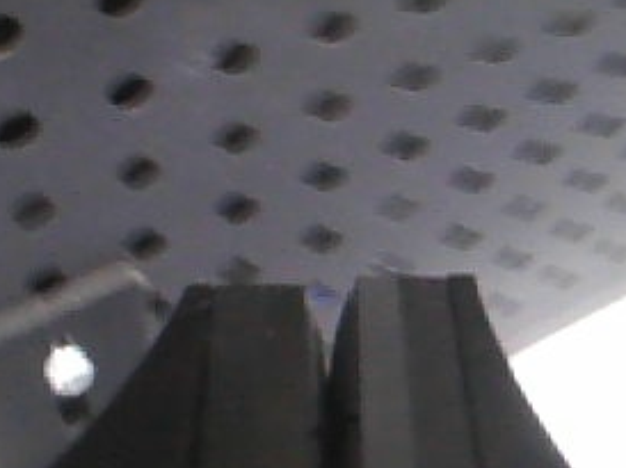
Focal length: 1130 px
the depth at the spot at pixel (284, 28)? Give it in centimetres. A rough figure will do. 16 centimetres.
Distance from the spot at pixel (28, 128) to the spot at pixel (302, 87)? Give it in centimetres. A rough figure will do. The distance is about 4 centimetres.
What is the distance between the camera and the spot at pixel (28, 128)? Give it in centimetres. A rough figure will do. It's about 15 centimetres away.
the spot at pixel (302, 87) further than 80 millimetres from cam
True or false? True.
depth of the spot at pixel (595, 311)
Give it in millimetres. Somewhere near 278 millimetres.
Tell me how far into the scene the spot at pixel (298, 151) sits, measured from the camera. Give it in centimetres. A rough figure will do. 18 centimetres from the camera.
